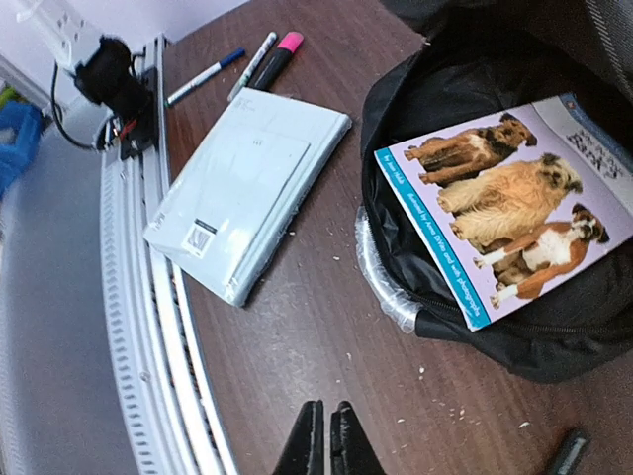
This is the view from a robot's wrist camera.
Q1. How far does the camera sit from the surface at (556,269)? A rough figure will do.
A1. approximately 173 mm

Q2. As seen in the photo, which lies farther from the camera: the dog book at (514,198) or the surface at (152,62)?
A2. the surface at (152,62)

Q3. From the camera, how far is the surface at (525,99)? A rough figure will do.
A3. approximately 253 mm

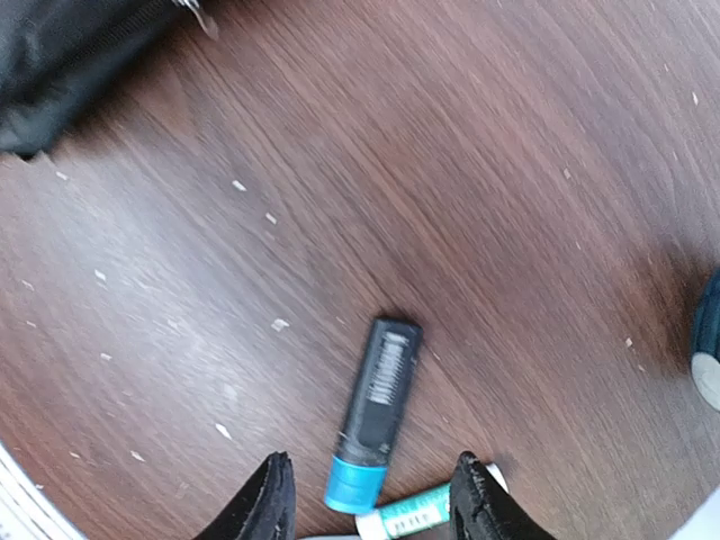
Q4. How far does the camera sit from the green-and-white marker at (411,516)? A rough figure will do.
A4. approximately 170 mm

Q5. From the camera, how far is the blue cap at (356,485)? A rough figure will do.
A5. approximately 168 mm

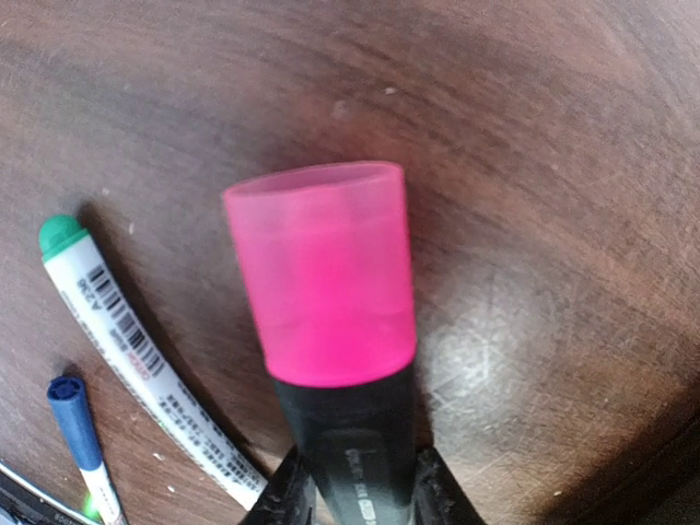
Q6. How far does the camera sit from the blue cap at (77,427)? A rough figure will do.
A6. approximately 82 mm

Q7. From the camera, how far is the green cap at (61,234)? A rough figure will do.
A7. approximately 57 mm

